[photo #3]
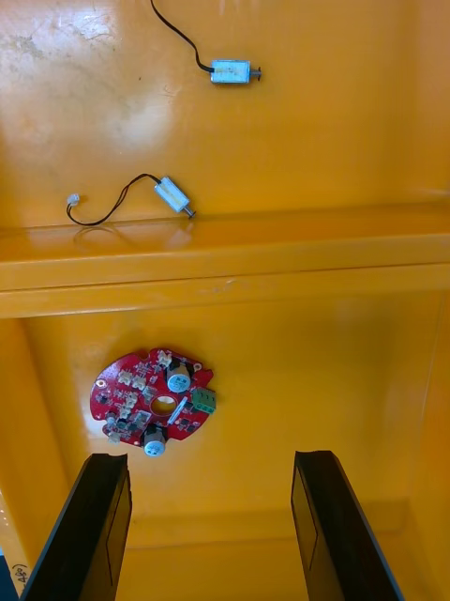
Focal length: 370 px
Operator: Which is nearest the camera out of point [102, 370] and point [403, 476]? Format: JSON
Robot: {"value": "point [102, 370]"}
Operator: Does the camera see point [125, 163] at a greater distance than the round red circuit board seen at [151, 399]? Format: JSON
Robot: {"value": false}
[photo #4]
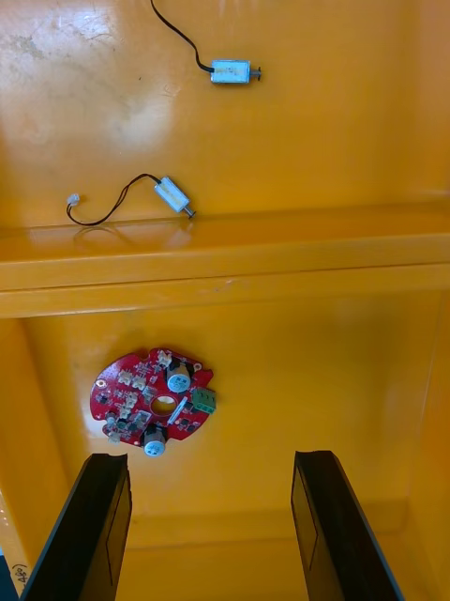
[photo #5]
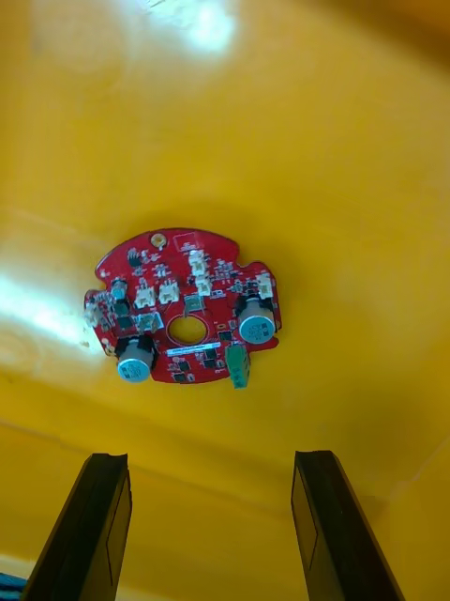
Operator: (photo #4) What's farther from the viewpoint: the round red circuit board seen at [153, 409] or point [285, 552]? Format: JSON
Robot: {"value": "point [285, 552]"}
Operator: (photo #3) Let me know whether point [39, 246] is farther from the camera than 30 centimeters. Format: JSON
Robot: {"value": false}
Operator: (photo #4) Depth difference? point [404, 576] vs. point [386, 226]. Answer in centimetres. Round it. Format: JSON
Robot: {"value_cm": 12}
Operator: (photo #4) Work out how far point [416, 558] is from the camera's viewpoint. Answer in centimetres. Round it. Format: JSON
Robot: {"value_cm": 32}
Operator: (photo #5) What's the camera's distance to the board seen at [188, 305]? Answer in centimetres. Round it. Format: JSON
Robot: {"value_cm": 17}
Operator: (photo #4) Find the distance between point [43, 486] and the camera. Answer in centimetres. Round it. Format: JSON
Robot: {"value_cm": 28}
